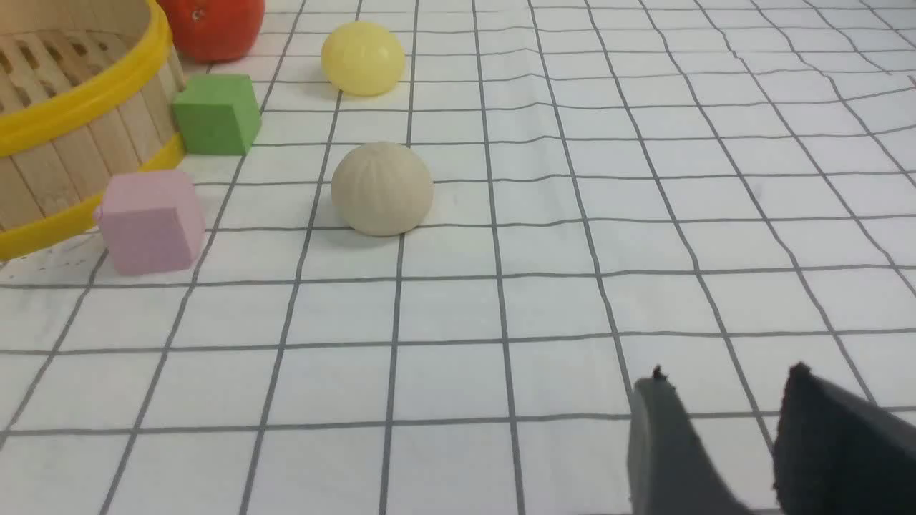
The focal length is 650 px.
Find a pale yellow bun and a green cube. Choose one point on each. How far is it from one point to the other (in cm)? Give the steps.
Pale yellow bun: at (363, 57), depth ≈ 41.8 cm
Green cube: at (216, 114), depth ≈ 36.8 cm
Offset in the image plane ≈ 8.9 cm
Depth offset = 41.8 - 36.8 = 5.0 cm
Total distance = √(offset in the image plane² + depth offset²) = √(8.9² + 5.0²) = 10.2 cm
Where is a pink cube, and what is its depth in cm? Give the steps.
Location: (152, 219)
Opposite edges: (145, 171), (155, 273)
Size in the image = √((155 - 145)² + (273 - 171)²) = 102 px
Physical size ≈ 4.8 cm
Depth = focal length × physical size / size in the image = 650 × 4.8 / 102 = 30.6 cm
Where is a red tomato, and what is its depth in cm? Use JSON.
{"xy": [211, 24], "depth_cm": 43.9}
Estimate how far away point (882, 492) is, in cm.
8.0
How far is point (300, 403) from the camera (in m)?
0.26
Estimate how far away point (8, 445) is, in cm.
24.5
